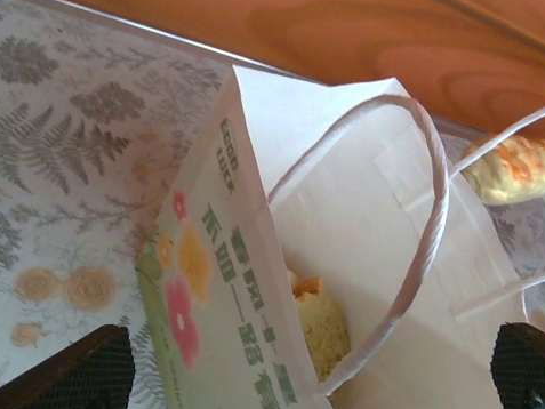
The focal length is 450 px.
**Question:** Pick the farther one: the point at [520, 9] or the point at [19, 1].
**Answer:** the point at [520, 9]

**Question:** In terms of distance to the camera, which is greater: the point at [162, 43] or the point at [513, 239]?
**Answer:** the point at [513, 239]

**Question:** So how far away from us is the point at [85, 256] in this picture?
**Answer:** approximately 40.4 centimetres

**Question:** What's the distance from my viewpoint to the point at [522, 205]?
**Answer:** approximately 75.3 centimetres

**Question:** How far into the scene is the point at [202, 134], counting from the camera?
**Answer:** approximately 24.5 centimetres

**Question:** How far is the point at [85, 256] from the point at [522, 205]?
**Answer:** approximately 70.0 centimetres

